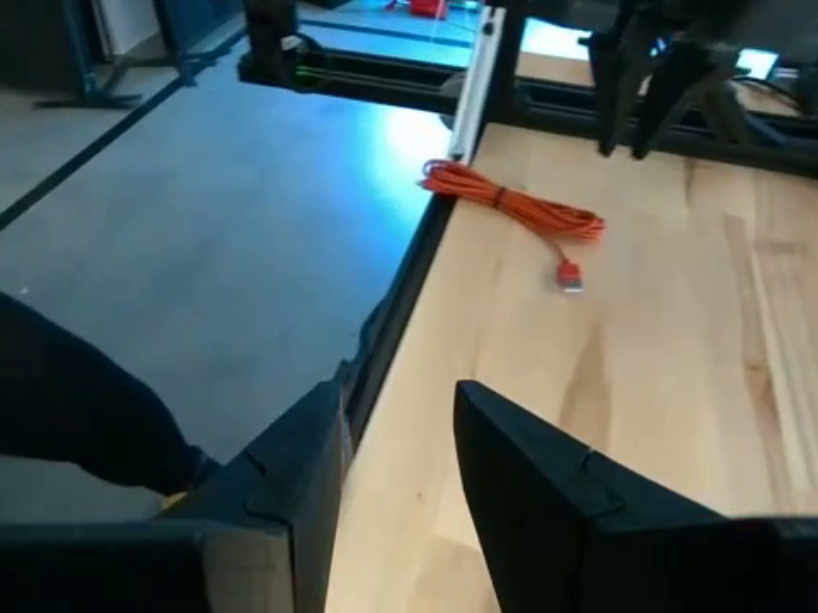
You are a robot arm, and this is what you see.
forward gap from the fingertips along the approach axis to the red USB plug located at (568, 278) = 28.3 cm
the red USB plug located at (568, 278) left or right of hand = right
